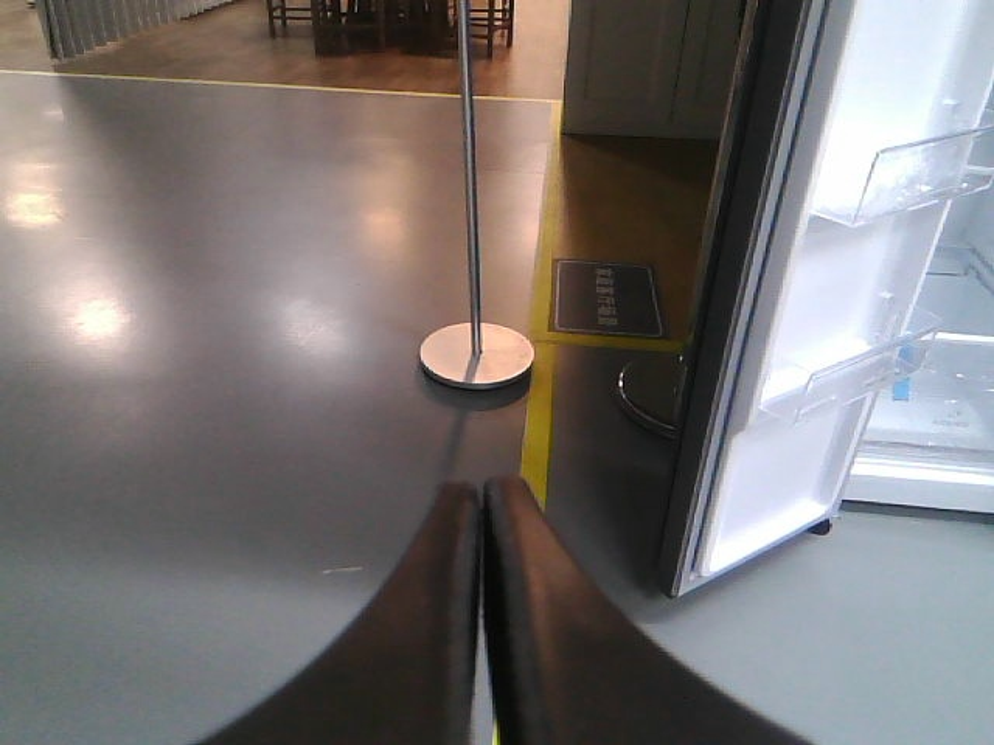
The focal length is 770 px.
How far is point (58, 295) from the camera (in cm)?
209.9
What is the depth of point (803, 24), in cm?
76.0
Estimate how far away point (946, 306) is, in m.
1.495
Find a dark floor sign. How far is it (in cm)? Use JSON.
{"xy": [601, 295], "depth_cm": 213.1}
